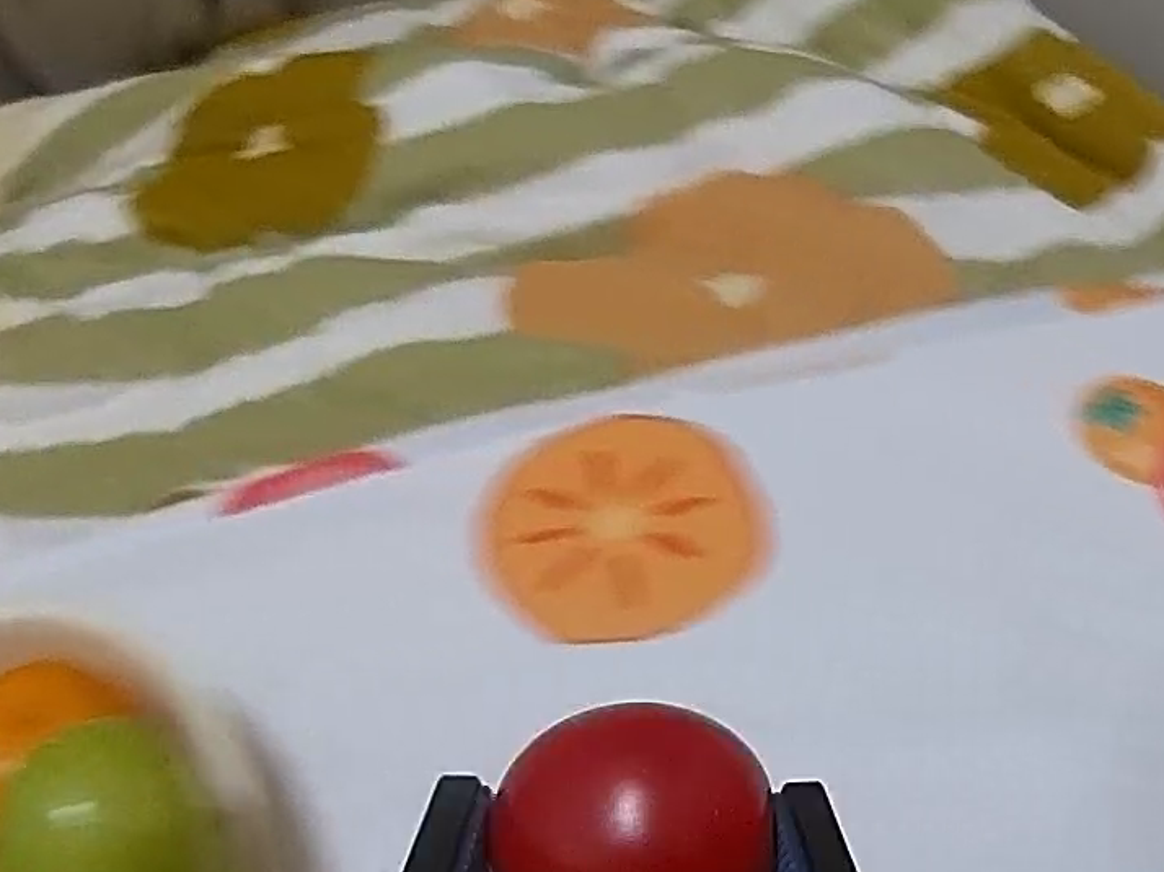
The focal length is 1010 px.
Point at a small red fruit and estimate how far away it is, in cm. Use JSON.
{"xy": [634, 832], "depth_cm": 10.4}
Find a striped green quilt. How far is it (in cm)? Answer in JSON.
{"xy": [762, 118], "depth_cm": 71.1}
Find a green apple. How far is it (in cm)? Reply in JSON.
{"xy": [110, 861], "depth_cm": 16.8}
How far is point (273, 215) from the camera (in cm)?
75.4
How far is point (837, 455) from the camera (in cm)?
30.1
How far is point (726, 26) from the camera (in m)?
0.908
